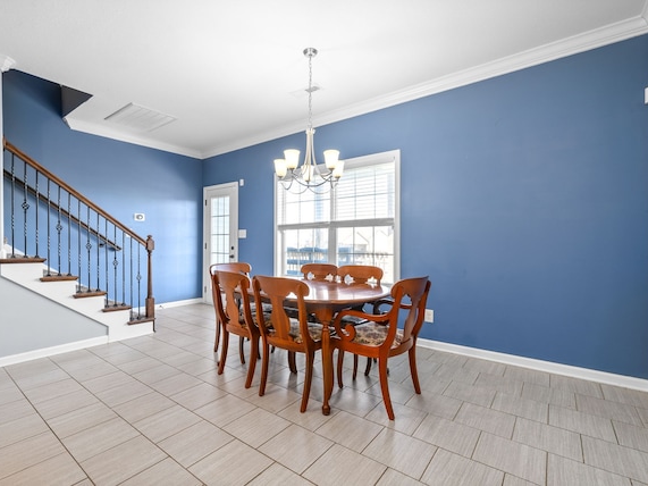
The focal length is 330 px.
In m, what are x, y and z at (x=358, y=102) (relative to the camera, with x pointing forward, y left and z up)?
(3.89, -0.39, 1.65)

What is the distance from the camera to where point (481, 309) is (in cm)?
318

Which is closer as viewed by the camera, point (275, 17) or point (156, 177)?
point (275, 17)

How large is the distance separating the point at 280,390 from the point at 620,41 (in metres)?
3.75

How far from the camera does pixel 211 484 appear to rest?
59.5 inches

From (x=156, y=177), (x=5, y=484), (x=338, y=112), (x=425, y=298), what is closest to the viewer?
(x=5, y=484)

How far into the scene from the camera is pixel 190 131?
16.0 ft

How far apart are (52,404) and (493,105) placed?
4.32m

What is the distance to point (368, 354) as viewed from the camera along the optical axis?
2140mm

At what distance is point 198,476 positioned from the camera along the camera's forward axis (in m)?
1.56

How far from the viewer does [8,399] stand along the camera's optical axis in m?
2.27

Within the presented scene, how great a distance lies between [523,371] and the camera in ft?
9.46

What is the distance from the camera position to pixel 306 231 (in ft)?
14.7

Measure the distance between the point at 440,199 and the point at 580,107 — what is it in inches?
51.0

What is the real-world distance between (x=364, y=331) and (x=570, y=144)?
230cm

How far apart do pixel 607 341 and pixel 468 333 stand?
102cm

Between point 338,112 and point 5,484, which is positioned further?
point 338,112

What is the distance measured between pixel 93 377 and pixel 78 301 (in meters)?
1.12

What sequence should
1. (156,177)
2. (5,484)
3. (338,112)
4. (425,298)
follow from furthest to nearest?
(156,177)
(338,112)
(425,298)
(5,484)

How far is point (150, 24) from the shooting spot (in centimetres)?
246

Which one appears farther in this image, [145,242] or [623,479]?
[145,242]

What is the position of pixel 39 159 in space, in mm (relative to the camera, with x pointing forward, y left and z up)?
(4098, 3669, 1074)

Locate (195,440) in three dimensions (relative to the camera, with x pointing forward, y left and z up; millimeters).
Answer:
(1847, 734, -1122)
